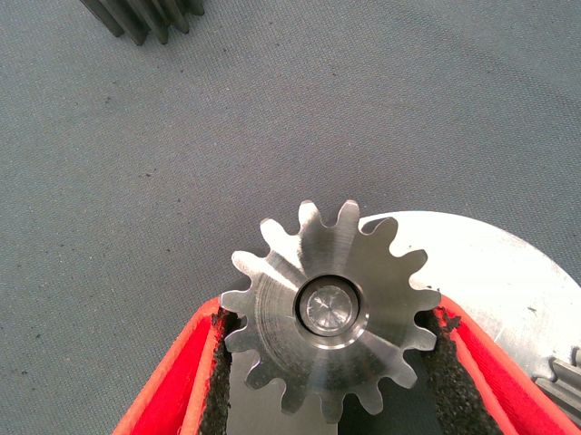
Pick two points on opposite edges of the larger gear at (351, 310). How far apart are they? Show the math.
Physical size ≈ 4.3 cm
Edges: (237, 313), (430, 309)
Size in pixels = √((430 − 237)² + (313 − 309)²) = 193 px
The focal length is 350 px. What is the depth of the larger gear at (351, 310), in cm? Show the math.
Distance from the camera = focal length × physical size / size in pixels = 350 × 4.3 / 193 = 7.8 cm
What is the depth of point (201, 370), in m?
0.069
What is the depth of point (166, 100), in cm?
11.8
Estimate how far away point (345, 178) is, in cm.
11.8
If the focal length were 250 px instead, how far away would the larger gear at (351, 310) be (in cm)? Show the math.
Distance from the camera = focal length × physical size / size in pixels = 250 × 4.3 / 193 = 5.6 cm
